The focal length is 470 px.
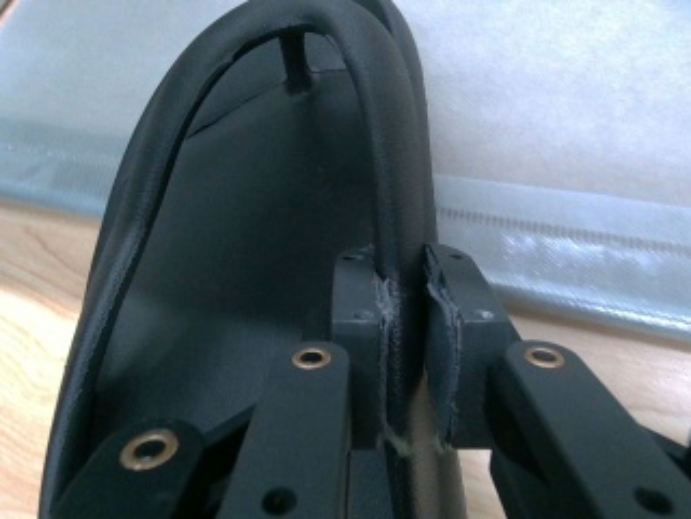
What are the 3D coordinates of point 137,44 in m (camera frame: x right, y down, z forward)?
(-0.108, -0.112, 0.247)

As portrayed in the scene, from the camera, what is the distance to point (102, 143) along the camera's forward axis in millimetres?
221

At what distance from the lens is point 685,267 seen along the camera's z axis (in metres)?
0.138

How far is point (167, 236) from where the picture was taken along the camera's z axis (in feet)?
0.541

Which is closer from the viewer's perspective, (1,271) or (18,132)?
(1,271)

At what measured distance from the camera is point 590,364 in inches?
5.45

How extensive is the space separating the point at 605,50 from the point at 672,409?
132 millimetres

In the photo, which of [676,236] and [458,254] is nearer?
[458,254]

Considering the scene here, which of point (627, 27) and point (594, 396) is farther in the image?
point (627, 27)

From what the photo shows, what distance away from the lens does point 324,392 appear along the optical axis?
0.210 feet

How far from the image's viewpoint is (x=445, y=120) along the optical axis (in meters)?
0.181

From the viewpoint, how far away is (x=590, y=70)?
6.87 inches

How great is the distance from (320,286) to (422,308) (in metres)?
0.063

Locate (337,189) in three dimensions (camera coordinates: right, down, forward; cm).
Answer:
(-0.2, -2.4, 16.2)

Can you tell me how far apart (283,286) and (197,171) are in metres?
0.055

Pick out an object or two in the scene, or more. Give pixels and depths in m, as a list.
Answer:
- strap (381, 163): 0.092 m

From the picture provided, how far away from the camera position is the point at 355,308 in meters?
0.080

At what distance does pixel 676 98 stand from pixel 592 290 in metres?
0.081
